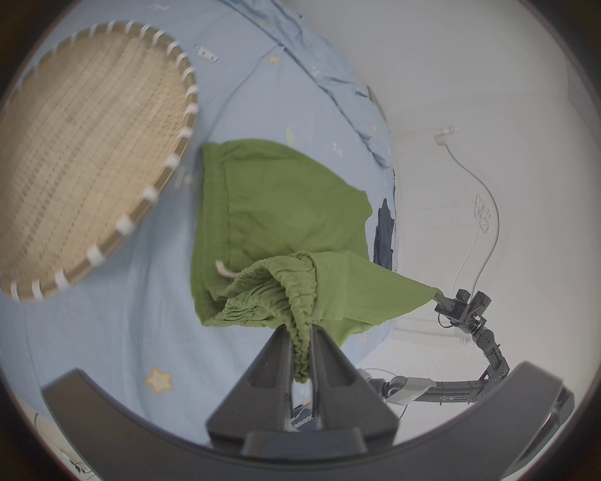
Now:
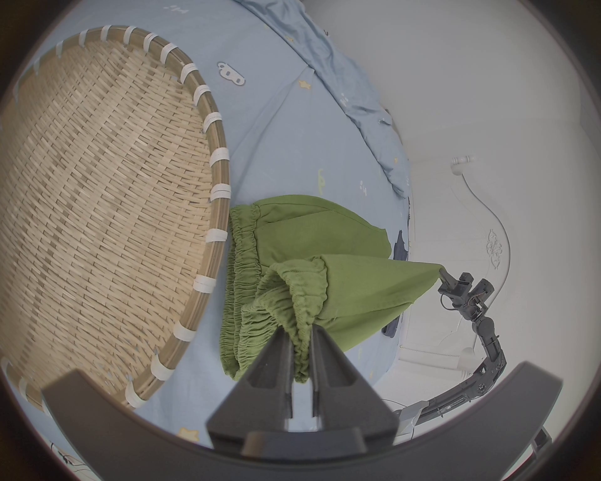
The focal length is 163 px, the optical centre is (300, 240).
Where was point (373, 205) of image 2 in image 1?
[350, 167]
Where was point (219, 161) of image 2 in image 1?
[190, 94]
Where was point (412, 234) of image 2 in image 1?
[398, 204]
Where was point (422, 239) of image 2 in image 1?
[408, 208]
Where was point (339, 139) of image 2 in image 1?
[309, 105]
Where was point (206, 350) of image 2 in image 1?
[178, 272]
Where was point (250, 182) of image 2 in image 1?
[220, 130]
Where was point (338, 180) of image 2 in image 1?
[308, 138]
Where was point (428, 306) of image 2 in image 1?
[419, 273]
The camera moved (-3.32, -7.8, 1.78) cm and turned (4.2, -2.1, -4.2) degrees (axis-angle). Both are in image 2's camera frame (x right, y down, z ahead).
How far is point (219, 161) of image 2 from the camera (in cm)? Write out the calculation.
Match in image 1: (190, 94)
Lens distortion: too large to triangulate
Estimated depth ≈ 8.9 cm
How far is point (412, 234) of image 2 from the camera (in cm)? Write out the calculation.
Match in image 1: (398, 204)
Lens distortion: too large to triangulate
Estimated depth ≈ 96.8 cm
